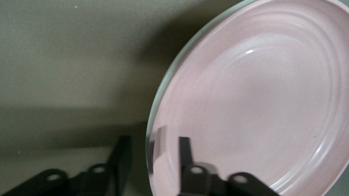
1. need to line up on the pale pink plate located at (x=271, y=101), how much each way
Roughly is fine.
84 mm right, then 34 mm up.
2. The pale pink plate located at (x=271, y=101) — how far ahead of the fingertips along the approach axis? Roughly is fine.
22 mm.
